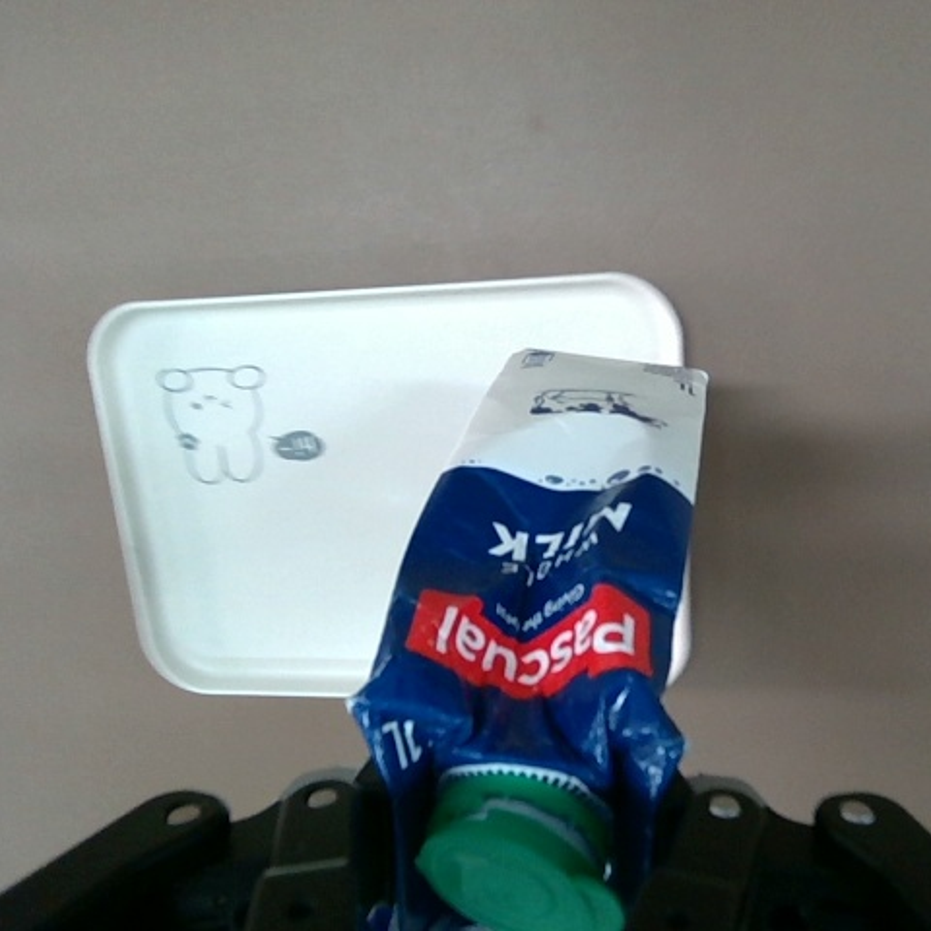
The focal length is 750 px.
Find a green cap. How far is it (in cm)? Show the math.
Position in the image: (516, 848)
Edge pixels: (421, 851), (606, 851)
Size in pixels = 606 − 421 = 185 px
Real size ≈ 2.9 cm
Depth = focal length × real size / size in pixels = 750 × 2.9 / 185 = 11.8 cm
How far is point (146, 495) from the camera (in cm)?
42.3
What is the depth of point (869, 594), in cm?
38.5
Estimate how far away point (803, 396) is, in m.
0.37
